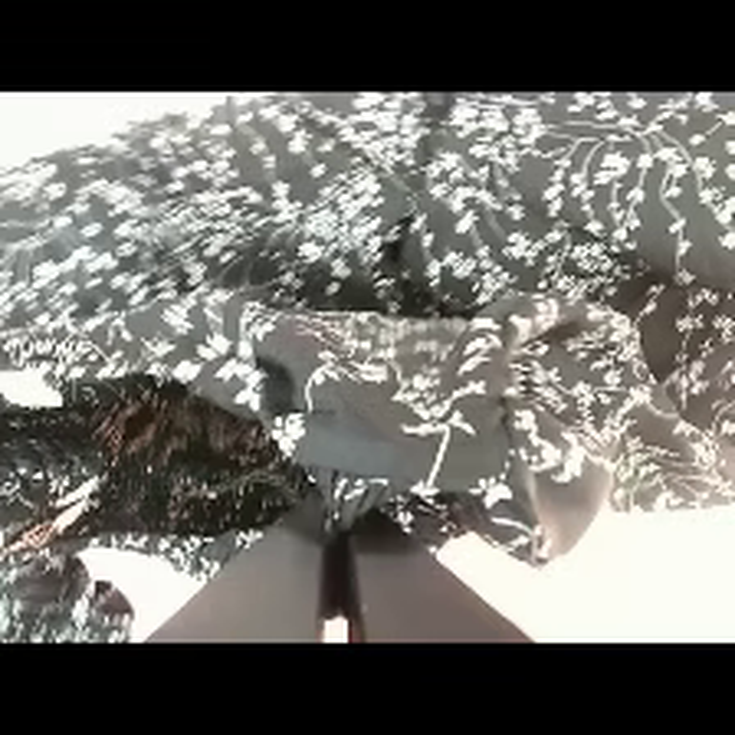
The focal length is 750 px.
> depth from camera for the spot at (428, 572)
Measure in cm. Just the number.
12.7
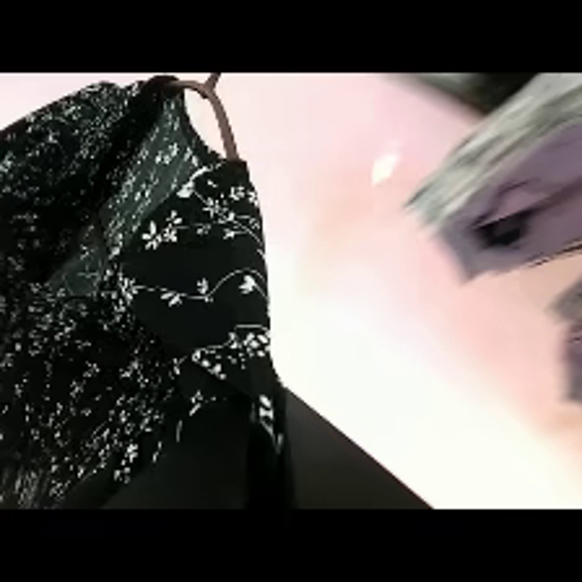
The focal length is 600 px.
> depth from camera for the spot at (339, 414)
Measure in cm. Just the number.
59.1
